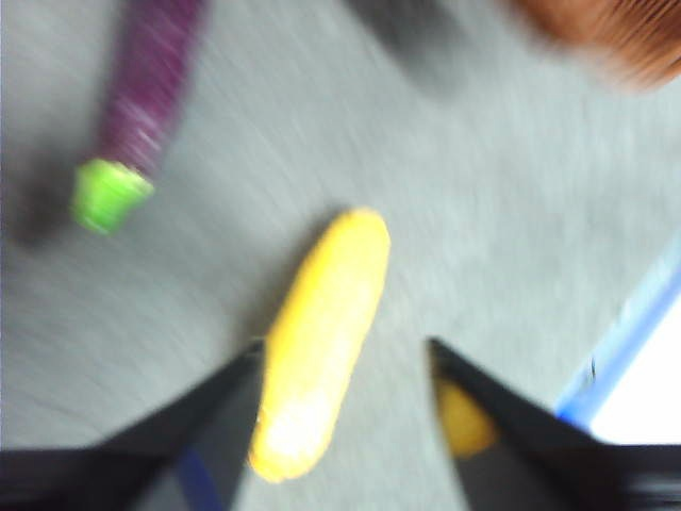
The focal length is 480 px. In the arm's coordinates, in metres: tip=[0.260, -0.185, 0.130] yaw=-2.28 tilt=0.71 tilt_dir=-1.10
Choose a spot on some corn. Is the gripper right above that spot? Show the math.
Corn: at (320, 341)
Spot straight below the gripper: (290, 370)
Offset right in the picture ≈ 0.014 m
Offset up in the picture ≈ 0.013 m
Picture right, in the arm's axes = (cos(yaw), sin(yaw)) = (cos(-2.28), sin(-2.28)) = (-0.651, -0.759)
Picture up, in the arm's axes = (-sin(yaw), cos(yaw)) = (0.759, -0.651)
Move = offset right × picture right + offset up × picture up = 0.014 × (-0.651, -0.759) + 0.013 × (0.759, -0.651) = (0.001, -0.019) m
Goal = tip + move = (0.260, -0.185) + (0.001, -0.019) = (0.261, -0.204) m
Distance to move = √(0.001² + (-0.019)²) = 0.019 m
Lined up (within 0.02 m)? 0.019 < 0.02, so yes
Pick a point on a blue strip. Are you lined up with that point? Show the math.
Blue strip: at (628, 320)
Spot straight below the gripper: (290, 370)
Offset right in the picture ≈ 0.241 m
Offset up in the picture ≈ 0.040 m
Picture right, in the arm's axes = (cos(yaw), sin(yaw)) = (cos(-2.28), sin(-2.28)) = (-0.651, -0.759)
Picture up, in the arm's axes = (-sin(yaw), cos(yaw)) = (0.759, -0.651)
Move = offset right × picture right + offset up × picture up = 0.241 × (-0.651, -0.759) + 0.040 × (0.759, -0.651) = (-0.127, -0.209) m
Goal = tip + move = (0.260, -0.185) + (-0.127, -0.209) = (0.133, -0.394) m
Distance to move = √((-0.127)² + (-0.209)²) = 0.245 m
Lined up (within 0.02 m)? 0.245 ≥ 0.02, so no
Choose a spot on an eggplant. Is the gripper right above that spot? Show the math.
Eggplant: at (150, 96)
Spot straight below the gripper: (290, 370)
Offset right in the picture ≈ -0.068 m
Offset up in the picture ≈ 0.124 m
Picture right, in the arm's axes = (cos(yaw), sin(yaw)) = (cos(-2.28), sin(-2.28)) = (-0.651, -0.759)
Picture up, in the arm's axes = (-sin(yaw), cos(yaw)) = (0.759, -0.651)
Move = offset right × picture right + offset up × picture up = -0.068 × (-0.651, -0.759) + 0.124 × (0.759, -0.651) = (0.138, -0.029) m
Goal = tip + move = (0.260, -0.185) + (0.138, -0.029) = (0.398, -0.214) m
Distance to move = √(0.138² + (-0.029)²) = 0.141 m
Lined up (within 0.02 m)? 0.141 ≥ 0.02, so no
